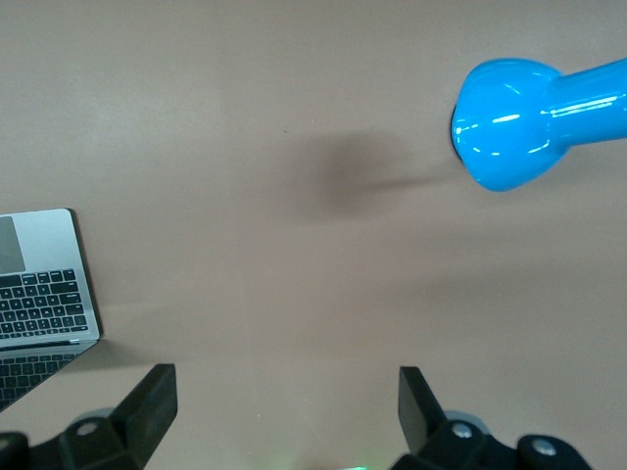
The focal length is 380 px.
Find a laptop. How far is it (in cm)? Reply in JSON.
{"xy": [49, 320], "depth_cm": 58.6}
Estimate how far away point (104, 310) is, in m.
0.594
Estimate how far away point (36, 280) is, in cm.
57.2
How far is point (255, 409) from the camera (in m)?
0.636
